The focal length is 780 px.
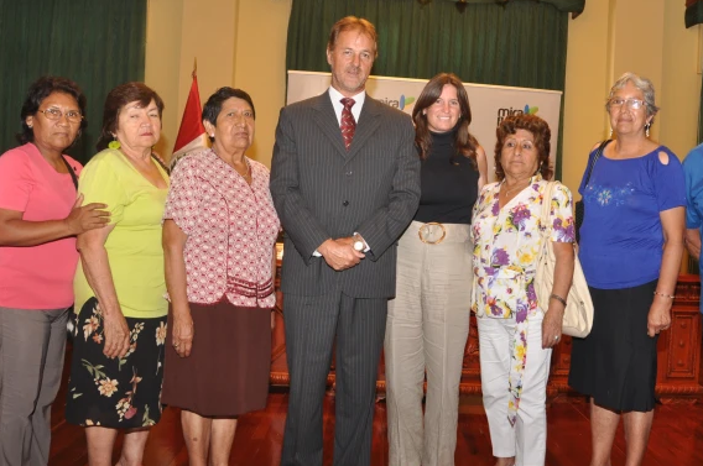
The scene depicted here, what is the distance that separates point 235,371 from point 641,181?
1.61m

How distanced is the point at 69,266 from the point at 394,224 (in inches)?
44.8

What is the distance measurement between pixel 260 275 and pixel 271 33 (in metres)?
5.38

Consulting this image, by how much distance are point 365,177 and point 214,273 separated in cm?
63

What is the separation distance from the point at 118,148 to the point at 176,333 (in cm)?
68

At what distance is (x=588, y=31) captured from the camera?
772 centimetres

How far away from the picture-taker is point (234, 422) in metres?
2.88

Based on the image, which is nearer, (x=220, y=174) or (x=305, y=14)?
(x=220, y=174)

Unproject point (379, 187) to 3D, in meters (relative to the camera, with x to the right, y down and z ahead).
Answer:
(0.10, -0.16, 2.82)

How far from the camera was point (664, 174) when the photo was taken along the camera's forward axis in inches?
109

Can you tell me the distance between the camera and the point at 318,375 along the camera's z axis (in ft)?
9.29

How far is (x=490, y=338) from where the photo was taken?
301 centimetres

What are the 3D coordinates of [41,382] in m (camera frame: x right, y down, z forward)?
(-1.10, 0.54, 2.86)

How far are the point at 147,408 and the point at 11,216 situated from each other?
79cm

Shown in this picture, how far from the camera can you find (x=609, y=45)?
25.1ft

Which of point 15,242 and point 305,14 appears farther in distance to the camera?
point 305,14

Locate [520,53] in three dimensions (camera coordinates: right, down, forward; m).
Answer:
(1.67, -1.78, 7.69)

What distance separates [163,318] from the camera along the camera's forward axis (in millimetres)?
2823

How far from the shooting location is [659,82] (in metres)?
7.50

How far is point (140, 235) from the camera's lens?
2738 millimetres

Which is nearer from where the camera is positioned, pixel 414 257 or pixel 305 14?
pixel 414 257
